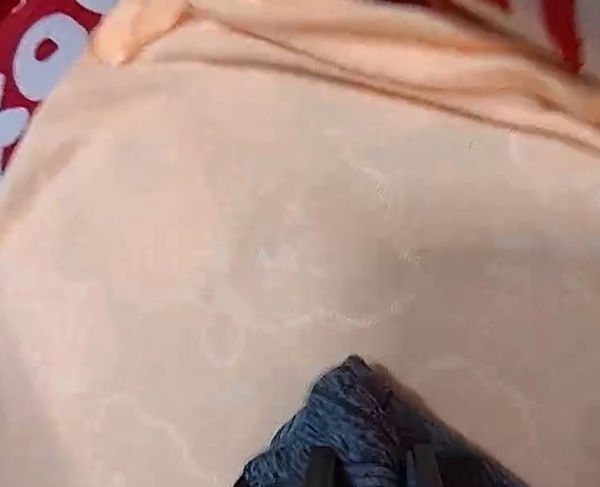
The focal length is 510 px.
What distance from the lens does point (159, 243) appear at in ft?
0.65

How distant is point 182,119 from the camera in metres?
0.21

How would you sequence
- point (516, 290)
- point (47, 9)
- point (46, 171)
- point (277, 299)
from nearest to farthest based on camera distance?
1. point (516, 290)
2. point (277, 299)
3. point (46, 171)
4. point (47, 9)

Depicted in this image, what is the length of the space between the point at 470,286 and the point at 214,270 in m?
0.09

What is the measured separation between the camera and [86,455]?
7.26 inches

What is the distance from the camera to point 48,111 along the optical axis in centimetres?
24.5

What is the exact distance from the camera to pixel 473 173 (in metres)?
0.15

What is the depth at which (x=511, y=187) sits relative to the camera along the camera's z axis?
0.480ft

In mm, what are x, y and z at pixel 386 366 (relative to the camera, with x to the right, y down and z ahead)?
(25, 36, 146)

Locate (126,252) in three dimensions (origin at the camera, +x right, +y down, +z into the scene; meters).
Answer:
(-0.072, 0.002, 0.204)

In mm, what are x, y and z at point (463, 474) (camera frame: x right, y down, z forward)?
(42, 59, 117)

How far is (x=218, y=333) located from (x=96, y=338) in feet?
0.20

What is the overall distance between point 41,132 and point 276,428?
201 millimetres

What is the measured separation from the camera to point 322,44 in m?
0.17

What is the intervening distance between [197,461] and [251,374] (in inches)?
1.47

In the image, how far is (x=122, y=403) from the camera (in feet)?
0.60

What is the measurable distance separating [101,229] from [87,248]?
0.035 feet

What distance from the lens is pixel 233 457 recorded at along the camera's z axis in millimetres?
157

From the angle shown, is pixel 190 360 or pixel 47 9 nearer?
pixel 190 360

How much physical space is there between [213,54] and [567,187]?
152mm

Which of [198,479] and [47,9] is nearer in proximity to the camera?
[198,479]

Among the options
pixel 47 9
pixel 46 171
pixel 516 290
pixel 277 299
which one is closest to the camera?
pixel 516 290

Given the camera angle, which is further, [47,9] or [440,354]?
[47,9]
